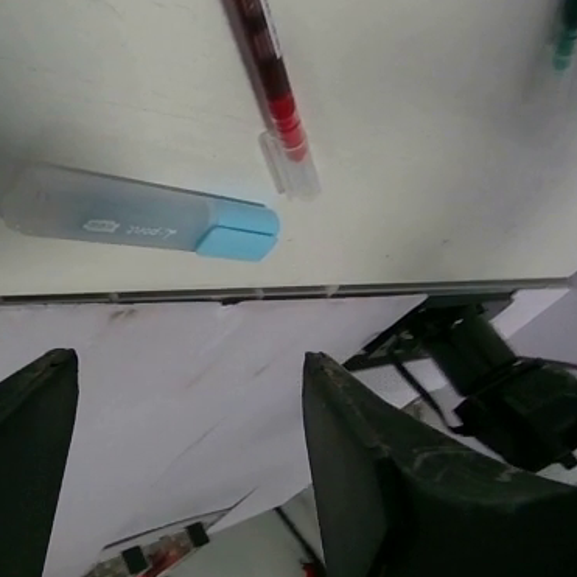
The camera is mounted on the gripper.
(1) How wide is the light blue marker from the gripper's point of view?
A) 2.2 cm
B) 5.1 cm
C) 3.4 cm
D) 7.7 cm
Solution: A
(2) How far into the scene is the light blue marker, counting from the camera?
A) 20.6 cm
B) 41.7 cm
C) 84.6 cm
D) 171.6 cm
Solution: A
